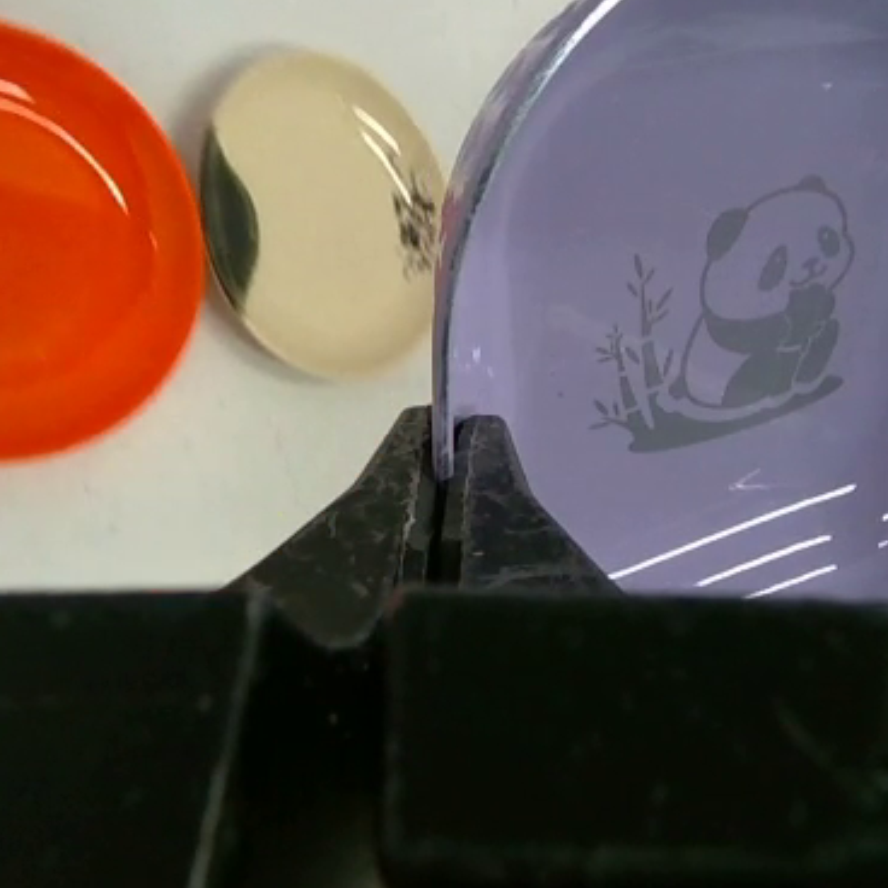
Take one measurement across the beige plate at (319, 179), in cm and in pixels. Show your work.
Real size ≈ 14.7 cm
Edge pixels: (303, 368), (334, 58)
Size in pixels = √((334 - 303)² + (368 - 58)²) = 312 px
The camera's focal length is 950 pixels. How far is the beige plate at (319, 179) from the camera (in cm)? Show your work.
Distance from the camera = focal length × real size / size in pixels = 950 × 14.7 / 312 = 44.8 cm
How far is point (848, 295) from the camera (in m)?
0.182
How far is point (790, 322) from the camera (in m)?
0.179
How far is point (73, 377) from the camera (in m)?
0.337
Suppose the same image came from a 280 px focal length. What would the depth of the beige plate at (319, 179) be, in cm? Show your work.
Distance from the camera = focal length × real size / size in pixels = 280 × 14.7 / 312 = 13.2 cm
